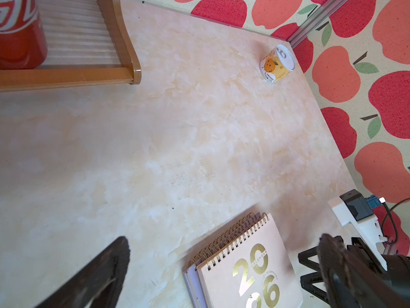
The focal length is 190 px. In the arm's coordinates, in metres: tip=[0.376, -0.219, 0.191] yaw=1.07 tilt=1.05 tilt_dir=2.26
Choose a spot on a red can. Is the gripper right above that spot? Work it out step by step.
Red can: at (1, 21)
Going straight down, the gripper lands at: (142, 241)
Error right in the image ≈ -0.158 m
Error up in the image ≈ 0.153 m
Image right, in the arm's axes = (cos(yaw), sin(yaw)) = (cos(1.07), sin(1.07)) = (0.480, 0.877)
Image up, in the arm's axes = (-sin(yaw), cos(yaw)) = (-0.877, 0.480)
Move = error right · image right + error up · image up = -0.158 · (0.480, 0.877) + 0.153 · (-0.877, 0.480) = (-0.210, -0.065) m
New position = tip + move = (0.376, -0.219) + (-0.210, -0.065) = (0.166, -0.284) m
Length of the move = √((-0.210)² + (-0.065)²) = 0.220 m
Lined up (within 0.02 m)? 0.220 ≥ 0.02, so no
